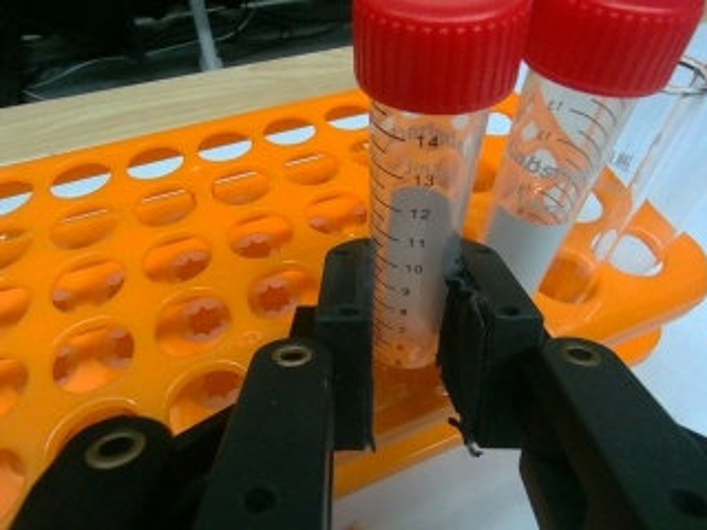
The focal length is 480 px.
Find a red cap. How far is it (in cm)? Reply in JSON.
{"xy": [438, 49], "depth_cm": 4.5}
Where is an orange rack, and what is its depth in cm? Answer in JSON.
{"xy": [107, 266], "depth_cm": 12.7}
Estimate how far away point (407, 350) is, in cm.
8.9
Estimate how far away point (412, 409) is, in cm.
9.0
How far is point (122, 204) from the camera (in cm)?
14.1
